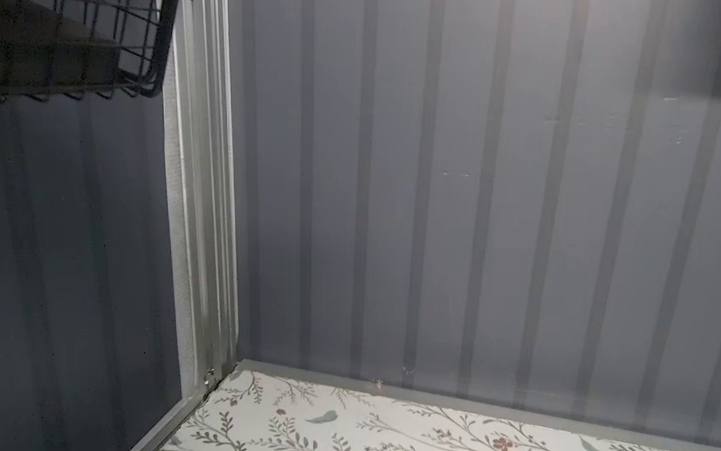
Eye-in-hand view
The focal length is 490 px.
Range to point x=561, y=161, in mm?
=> Looks like 404 millimetres.
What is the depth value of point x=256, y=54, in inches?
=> 17.9 inches from the camera.
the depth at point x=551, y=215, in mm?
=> Somewhere near 418 millimetres.
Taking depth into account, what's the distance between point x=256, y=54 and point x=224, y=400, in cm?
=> approx 29.5 centimetres
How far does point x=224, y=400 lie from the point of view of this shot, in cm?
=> It's roughly 45.2 centimetres from the lens.
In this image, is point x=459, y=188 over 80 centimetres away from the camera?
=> No.
